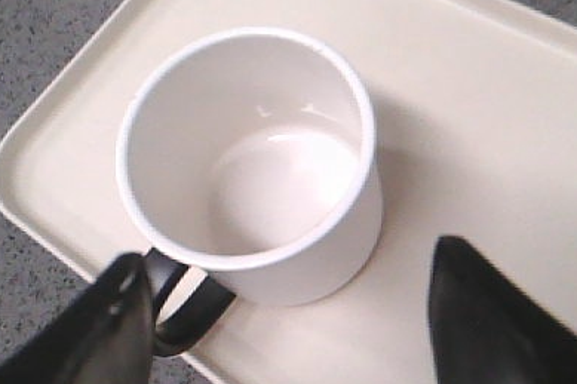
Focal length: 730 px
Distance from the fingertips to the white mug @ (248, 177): 9 inches.
